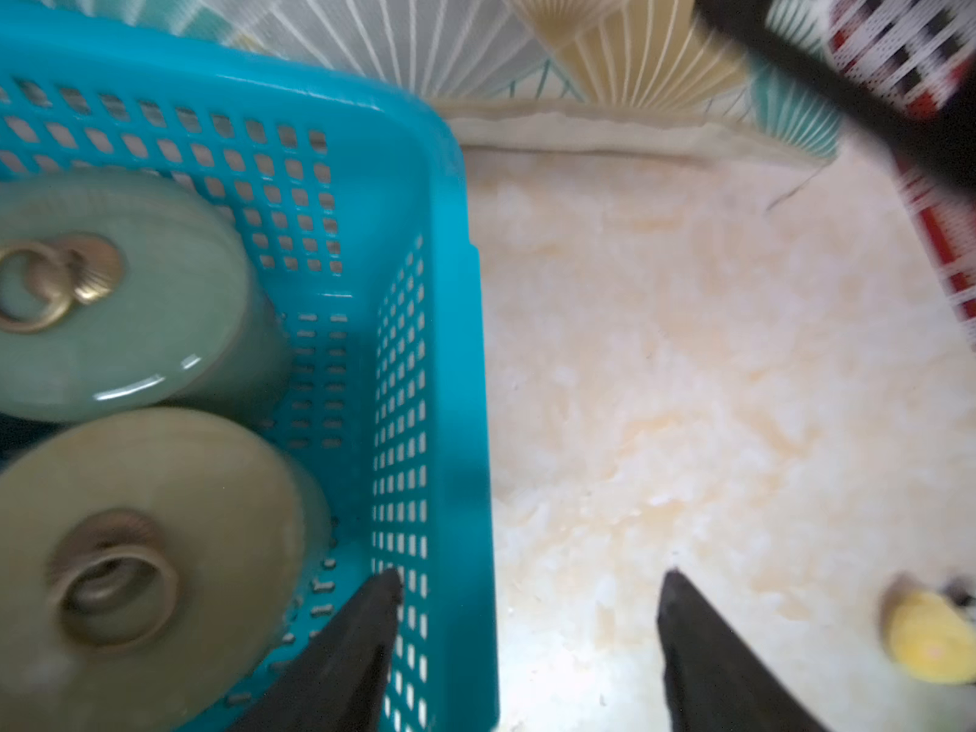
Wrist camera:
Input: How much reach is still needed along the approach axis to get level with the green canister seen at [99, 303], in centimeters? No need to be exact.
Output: about 5 centimeters
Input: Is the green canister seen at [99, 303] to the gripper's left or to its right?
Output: left
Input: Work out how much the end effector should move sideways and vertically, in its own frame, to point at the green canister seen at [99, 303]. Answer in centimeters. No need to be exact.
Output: 12 centimeters left / 5 centimeters up
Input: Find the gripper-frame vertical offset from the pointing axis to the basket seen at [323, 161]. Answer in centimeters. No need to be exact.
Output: 8 centimeters up
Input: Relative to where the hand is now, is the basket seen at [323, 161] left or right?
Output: left
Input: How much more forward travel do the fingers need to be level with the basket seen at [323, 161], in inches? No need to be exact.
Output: about 5 inches
